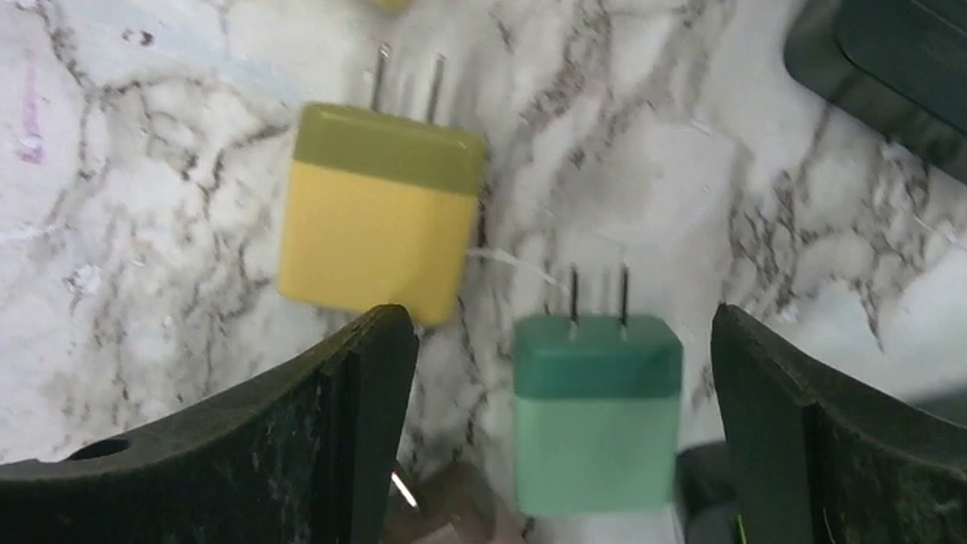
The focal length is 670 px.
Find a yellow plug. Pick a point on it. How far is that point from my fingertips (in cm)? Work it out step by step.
Where the fingertips would meet: pixel (559, 319), depth ≈ 14.9 cm
Yellow plug: pixel (385, 176), depth ≈ 14.5 cm
Ahead = object depth - fingertip depth = 14.5 - 14.9 = -0.4 cm
Right of the fingertips ≈ -3.8 cm
Down from the fingertips ≈ -3.1 cm
Distance = √(ahead² + right² + down²) = √((-0.4)² + (-3.8)² + (-3.1)²) = 4.9 cm
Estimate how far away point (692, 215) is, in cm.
18.4
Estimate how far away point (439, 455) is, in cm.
18.5
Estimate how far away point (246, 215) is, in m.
0.17
